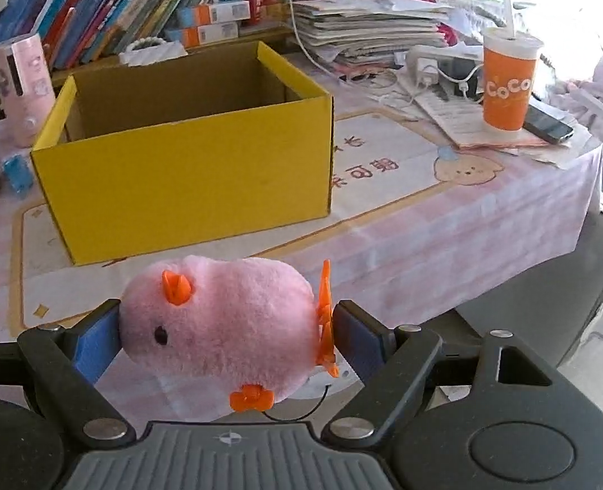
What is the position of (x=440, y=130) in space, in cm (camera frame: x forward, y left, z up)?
(54.5, -19.7, 15.2)

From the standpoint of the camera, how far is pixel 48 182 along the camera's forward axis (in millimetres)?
277

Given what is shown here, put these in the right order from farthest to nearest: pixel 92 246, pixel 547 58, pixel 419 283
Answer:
1. pixel 547 58
2. pixel 419 283
3. pixel 92 246

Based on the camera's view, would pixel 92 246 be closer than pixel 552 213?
Yes

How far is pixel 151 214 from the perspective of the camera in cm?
32.9

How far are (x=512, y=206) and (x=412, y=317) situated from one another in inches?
6.93

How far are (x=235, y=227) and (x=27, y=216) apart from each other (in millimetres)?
242

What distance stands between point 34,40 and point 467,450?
64.5 cm

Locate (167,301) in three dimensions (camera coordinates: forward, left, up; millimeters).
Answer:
(119, 39, -17)

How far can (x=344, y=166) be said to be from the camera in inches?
18.38

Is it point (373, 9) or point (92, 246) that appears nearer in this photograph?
point (92, 246)

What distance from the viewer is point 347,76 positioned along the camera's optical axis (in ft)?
2.243

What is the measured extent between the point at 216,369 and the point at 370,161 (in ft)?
1.305

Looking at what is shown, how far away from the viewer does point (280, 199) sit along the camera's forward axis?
1.197ft

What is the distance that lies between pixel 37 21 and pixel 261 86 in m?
0.530

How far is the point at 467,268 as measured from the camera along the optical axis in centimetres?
47.8

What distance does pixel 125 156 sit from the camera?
28.8 centimetres

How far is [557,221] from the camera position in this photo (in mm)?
546

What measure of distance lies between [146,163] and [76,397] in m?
0.265

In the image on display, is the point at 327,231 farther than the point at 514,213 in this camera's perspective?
No

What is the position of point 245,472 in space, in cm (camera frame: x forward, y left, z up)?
(5.1, 0.6, -3.1)

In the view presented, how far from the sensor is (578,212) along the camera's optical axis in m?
0.575

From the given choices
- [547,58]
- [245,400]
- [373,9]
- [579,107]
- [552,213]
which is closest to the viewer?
[245,400]
